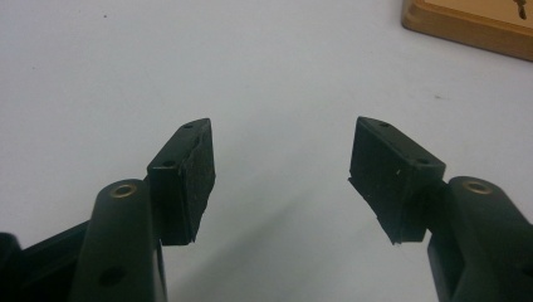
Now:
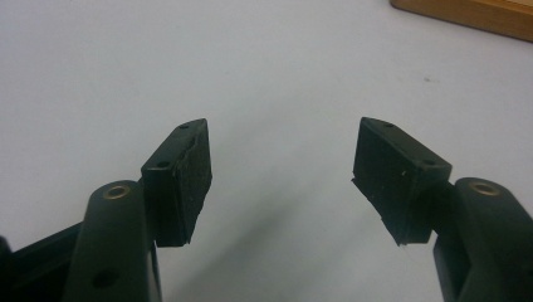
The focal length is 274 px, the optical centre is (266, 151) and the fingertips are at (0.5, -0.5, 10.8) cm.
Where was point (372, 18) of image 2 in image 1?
[385, 38]
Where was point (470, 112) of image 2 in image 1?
[479, 128]
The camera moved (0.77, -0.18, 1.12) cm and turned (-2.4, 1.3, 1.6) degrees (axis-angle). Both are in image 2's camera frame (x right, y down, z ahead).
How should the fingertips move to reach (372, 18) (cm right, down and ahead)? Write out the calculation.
In image 1: (385, 38)
Lens distortion: small
With the camera's turn undone = (385, 38) rotated by (2.4, -1.3, -1.6) degrees = (376, 22)
Disparity in x = 376 − 372 = 4 px, too small to triangulate
Depth ≈ 21.9 cm
Right of the camera = (x − centre x) × depth ÷ focal length = (372 − 266) × 21.9 ÷ 274 = 8.5 cm
Down from the camera = (y − centre y) × depth ÷ focal length = (18 − 151) × 21.9 ÷ 274 = -10.6 cm
From the fingertips = (right, down, depth) − fingertips = (8.5, -10.6, 21.9) − (0.5, -0.5, 10.8) = (8.0, -10.1, 11.1) cm
Between the fingers? no
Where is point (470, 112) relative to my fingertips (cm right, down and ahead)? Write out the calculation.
In image 1: (479, 128)
Lens distortion: small
With the camera's turn undone = (479, 128) rotated by (2.4, -1.3, -1.6) degrees = (469, 111)
Disparity in x = 469 − 470 = -1 px, too small to triangulate
Depth ≈ 18.5 cm
Right of the camera ≈ 14.0 cm
Down from the camera ≈ -2.6 cm
From the fingertips = (right, down, depth) − fingertips = (14.0, -2.6, 18.5) − (0.5, -0.5, 10.8) = (13.5, -2.1, 7.7) cm
Between the fingers? no
